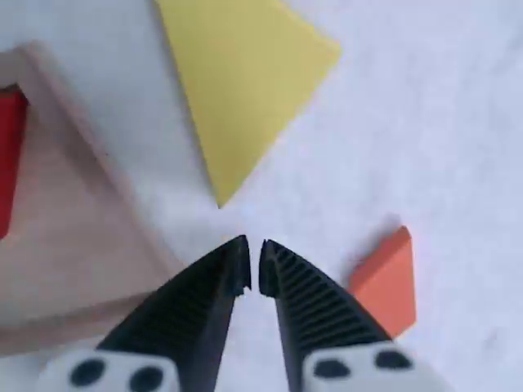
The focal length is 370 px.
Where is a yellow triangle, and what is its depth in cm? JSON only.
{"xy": [241, 77], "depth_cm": 13.0}
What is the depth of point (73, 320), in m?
0.193
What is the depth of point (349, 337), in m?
0.087
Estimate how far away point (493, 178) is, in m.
0.141
